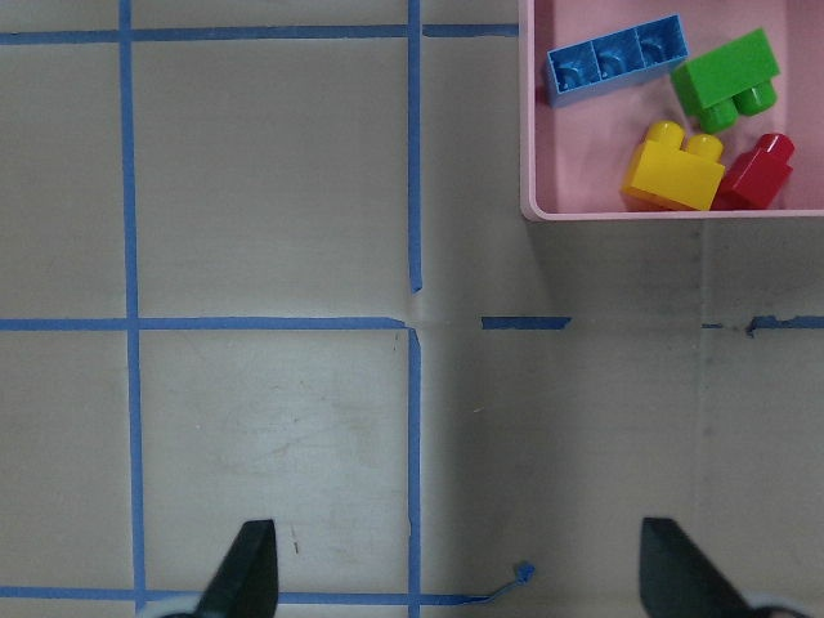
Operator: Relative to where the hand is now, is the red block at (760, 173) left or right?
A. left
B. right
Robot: B.
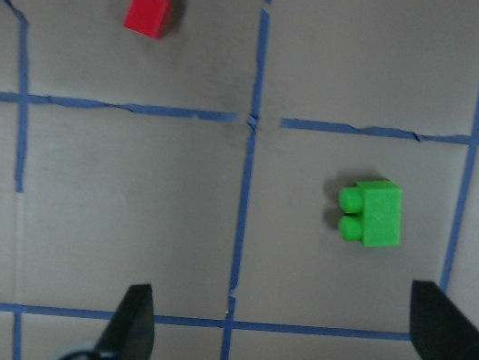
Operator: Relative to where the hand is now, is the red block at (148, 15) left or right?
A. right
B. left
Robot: B.
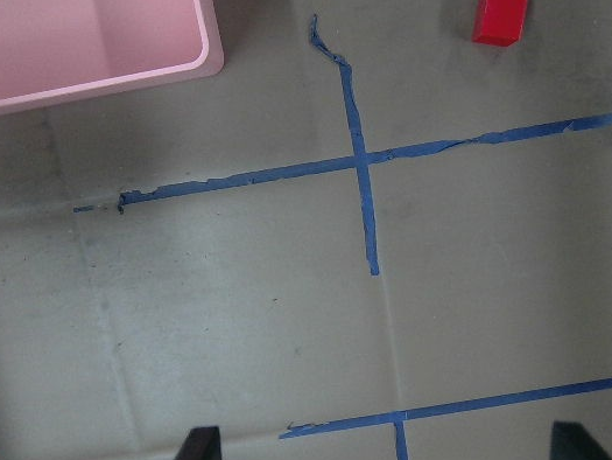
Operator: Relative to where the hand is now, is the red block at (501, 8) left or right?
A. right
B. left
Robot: A.
